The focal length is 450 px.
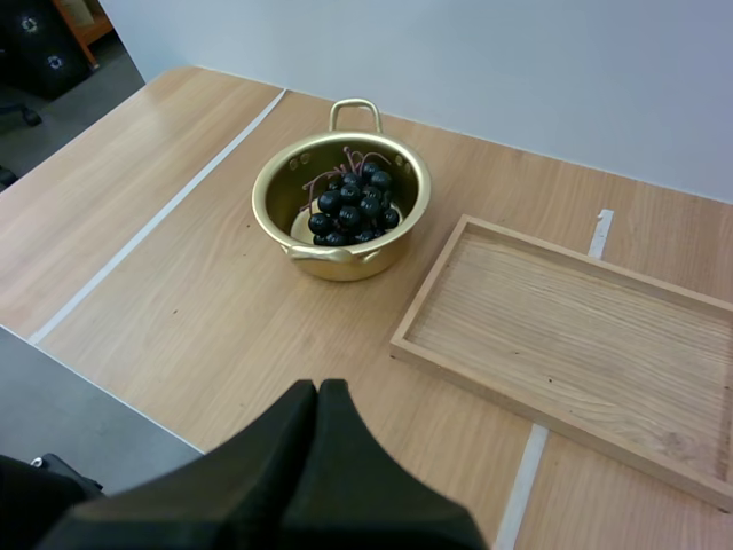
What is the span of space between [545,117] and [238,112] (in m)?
0.400

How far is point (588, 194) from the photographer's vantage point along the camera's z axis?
47.7 cm

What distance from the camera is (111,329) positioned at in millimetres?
422

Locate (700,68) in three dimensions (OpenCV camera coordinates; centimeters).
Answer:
(28.5, -18.3, 38.1)

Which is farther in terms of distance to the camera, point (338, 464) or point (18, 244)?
point (18, 244)

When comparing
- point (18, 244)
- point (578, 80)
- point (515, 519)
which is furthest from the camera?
point (18, 244)

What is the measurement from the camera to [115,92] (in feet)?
6.287

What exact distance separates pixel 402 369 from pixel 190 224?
11.54 inches

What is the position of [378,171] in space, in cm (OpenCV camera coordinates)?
(0.7, -10.9, 45.0)

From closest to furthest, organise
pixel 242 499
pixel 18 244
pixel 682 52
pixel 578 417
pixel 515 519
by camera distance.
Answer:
pixel 242 499, pixel 515 519, pixel 578 417, pixel 682 52, pixel 18 244

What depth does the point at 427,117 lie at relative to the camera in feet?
1.830

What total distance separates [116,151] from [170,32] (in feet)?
0.734

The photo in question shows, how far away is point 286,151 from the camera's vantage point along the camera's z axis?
1.471ft

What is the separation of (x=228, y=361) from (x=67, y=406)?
1036mm

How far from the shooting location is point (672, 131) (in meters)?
0.430

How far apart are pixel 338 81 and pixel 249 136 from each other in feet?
0.454

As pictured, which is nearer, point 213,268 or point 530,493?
point 530,493

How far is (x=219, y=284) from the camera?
17.42 inches

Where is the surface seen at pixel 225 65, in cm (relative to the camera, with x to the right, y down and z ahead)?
(-22.1, -32.1, 66.4)

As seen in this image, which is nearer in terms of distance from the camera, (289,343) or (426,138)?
(289,343)

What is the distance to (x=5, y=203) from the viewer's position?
21.32 inches

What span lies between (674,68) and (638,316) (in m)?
0.223

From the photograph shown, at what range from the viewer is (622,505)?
11.99 inches
